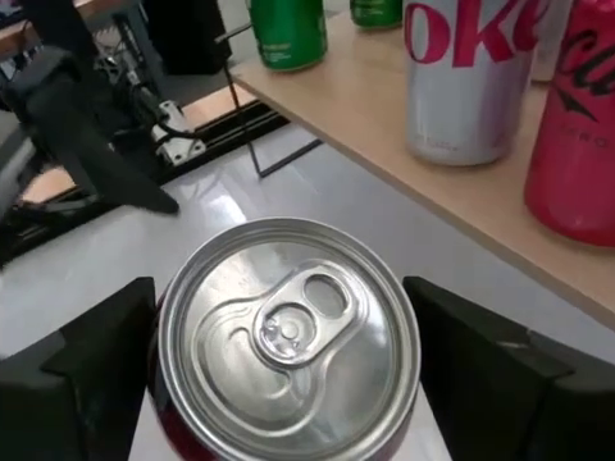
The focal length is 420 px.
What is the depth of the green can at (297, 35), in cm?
37.9
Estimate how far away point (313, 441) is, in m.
0.076
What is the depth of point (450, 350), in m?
0.082
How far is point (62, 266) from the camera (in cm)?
53.6
